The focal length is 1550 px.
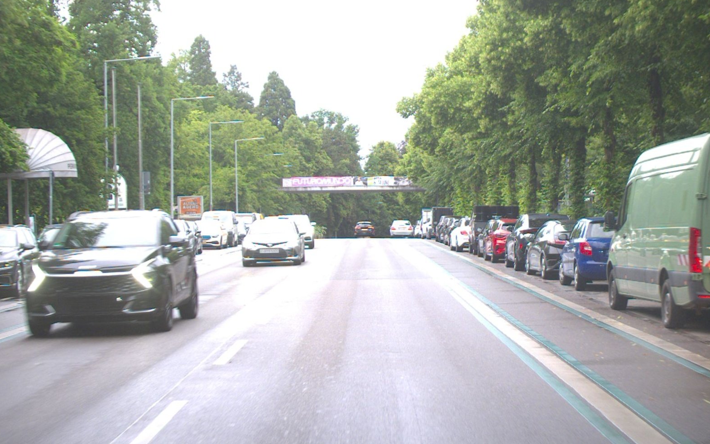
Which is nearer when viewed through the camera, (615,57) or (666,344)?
(666,344)

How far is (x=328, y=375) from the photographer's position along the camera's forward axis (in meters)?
14.7

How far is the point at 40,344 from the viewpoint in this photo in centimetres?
1919

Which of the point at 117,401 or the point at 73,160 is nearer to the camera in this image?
the point at 117,401

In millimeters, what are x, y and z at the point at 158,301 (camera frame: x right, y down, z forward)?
(-2581, 1034, 20366)

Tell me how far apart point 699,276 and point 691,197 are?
4.33 feet

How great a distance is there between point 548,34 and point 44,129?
61.1 ft

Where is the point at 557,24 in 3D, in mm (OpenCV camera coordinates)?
(5457, -5303, 41893)

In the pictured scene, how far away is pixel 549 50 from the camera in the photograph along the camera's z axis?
160 feet

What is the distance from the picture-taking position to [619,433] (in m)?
11.1

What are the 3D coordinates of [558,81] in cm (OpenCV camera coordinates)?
(708, -485, 5395)

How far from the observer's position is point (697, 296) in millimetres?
20105

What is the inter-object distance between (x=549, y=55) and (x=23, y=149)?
1674 cm

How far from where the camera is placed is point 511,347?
18.2 metres

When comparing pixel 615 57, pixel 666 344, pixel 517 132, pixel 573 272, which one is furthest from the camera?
pixel 517 132

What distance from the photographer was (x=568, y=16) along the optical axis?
34.3 m

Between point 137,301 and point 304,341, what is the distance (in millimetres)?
2856

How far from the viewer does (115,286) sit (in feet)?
67.0

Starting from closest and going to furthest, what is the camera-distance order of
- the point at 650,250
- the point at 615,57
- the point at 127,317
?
the point at 127,317 < the point at 650,250 < the point at 615,57

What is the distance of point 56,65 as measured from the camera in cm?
5607

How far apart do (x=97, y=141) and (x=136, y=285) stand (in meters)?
42.3

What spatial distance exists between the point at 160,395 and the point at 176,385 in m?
0.66
